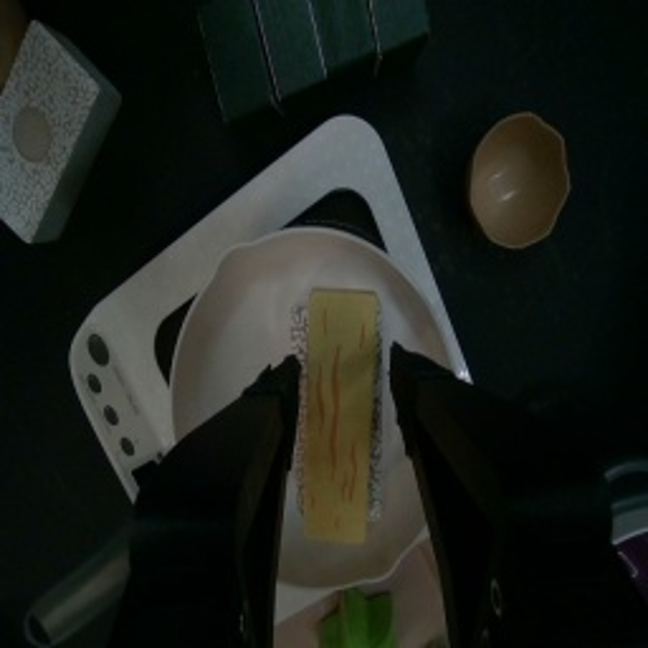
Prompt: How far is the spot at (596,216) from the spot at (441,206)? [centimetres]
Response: approx. 7.8 cm

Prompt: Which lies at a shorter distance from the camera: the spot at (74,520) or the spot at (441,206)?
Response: the spot at (441,206)

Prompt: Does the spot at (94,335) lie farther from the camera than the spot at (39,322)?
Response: no

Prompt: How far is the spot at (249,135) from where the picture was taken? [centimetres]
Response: approx. 20.1 cm

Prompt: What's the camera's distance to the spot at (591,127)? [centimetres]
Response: approx. 19.3 cm

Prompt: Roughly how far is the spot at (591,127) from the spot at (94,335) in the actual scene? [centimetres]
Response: approx. 25.4 cm

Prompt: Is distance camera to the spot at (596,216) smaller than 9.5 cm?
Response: no

